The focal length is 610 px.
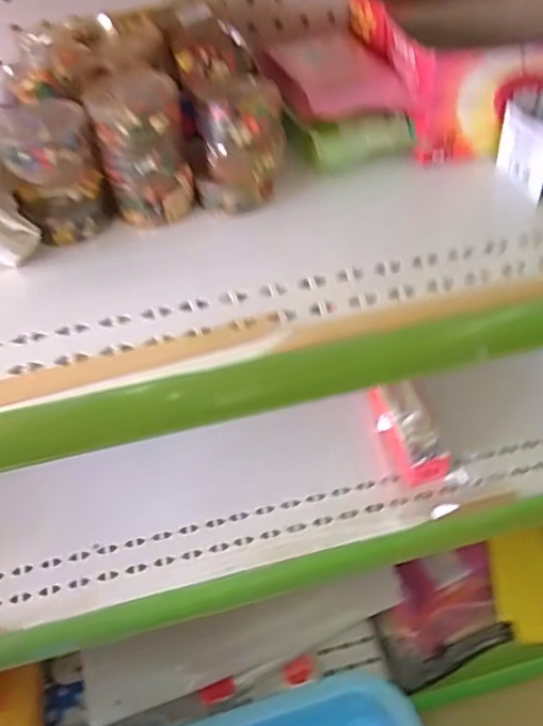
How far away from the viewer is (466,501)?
57.3 cm

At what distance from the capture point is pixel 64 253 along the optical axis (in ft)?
1.384

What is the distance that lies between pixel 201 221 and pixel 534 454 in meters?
0.406

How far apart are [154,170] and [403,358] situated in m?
0.206

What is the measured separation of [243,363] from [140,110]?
0.186 m

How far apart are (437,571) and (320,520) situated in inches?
12.49

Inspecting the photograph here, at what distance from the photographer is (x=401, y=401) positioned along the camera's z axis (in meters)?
0.607

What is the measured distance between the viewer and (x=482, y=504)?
0.570 m

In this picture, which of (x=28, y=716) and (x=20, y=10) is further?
(x=28, y=716)

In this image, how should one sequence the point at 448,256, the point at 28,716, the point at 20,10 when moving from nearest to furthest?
the point at 448,256, the point at 20,10, the point at 28,716

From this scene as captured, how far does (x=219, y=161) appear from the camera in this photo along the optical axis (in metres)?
0.411

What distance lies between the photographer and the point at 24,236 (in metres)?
0.396

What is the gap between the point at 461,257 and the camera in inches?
15.14

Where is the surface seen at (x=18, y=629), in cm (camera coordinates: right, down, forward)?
(-21.1, 22.2, 53.5)

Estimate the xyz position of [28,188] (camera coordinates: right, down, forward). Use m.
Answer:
(-0.160, -0.116, 0.402)

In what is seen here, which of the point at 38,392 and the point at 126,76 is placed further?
the point at 126,76

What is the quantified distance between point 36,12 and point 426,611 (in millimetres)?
779

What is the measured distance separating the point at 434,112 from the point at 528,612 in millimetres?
636

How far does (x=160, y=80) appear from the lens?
1.282 ft

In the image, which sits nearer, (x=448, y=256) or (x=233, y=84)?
(x=448, y=256)

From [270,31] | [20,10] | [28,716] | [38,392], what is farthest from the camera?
[28,716]

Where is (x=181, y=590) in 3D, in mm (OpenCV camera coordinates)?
(-77, 197, 547)

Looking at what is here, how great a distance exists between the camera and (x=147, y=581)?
0.554 m
